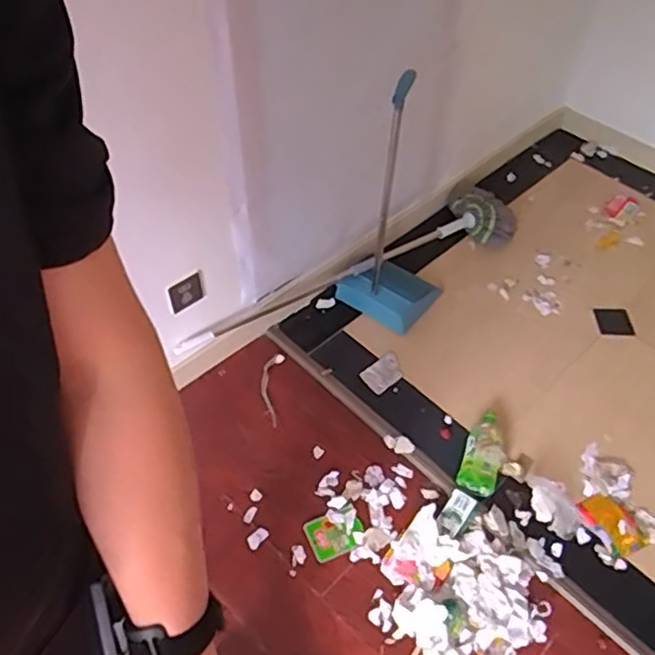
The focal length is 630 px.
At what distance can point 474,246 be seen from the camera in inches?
79.51

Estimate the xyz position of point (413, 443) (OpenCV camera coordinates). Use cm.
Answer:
(21.4, 29.0, 156.4)

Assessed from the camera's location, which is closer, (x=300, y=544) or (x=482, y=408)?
(x=300, y=544)

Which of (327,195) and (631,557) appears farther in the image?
(327,195)

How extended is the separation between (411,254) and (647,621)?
115.3 centimetres

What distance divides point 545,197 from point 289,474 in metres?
1.364

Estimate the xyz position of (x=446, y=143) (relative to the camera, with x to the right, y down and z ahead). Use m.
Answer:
(0.350, -0.542, 1.847)

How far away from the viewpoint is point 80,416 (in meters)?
0.355

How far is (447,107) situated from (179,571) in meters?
1.670

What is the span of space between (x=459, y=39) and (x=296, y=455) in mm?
1201

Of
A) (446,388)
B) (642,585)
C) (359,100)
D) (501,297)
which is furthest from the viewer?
(501,297)

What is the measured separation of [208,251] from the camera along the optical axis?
147.4 centimetres

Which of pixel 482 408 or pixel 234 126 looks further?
pixel 482 408

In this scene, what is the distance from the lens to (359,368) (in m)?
1.725

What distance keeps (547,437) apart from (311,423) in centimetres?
59.5

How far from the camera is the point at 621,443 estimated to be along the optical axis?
1.556m

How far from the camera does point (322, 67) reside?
1.508 m

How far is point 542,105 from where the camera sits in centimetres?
169.4

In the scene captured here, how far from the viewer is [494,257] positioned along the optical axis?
6.488 ft

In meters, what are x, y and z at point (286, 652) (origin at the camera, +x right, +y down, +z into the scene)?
(-0.083, 0.654, 1.260)

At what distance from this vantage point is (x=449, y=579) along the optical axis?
4.350 feet

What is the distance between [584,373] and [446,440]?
44.9cm

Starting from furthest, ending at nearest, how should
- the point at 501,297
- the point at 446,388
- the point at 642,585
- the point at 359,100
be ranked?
the point at 501,297, the point at 446,388, the point at 359,100, the point at 642,585
